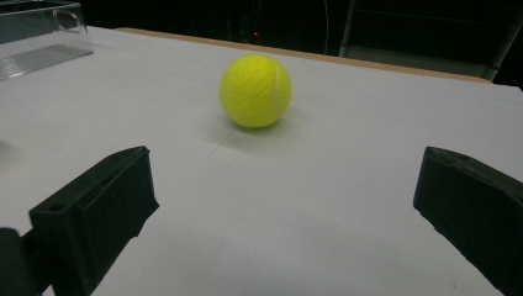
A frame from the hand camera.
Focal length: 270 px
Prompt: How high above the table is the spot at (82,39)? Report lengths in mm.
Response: 25 mm

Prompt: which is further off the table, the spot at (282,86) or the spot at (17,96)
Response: the spot at (282,86)

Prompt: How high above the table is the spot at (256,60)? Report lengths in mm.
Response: 65 mm

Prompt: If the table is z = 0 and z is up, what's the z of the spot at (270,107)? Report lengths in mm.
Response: 32 mm

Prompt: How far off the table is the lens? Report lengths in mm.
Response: 140 mm

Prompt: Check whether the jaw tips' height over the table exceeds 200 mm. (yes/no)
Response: no

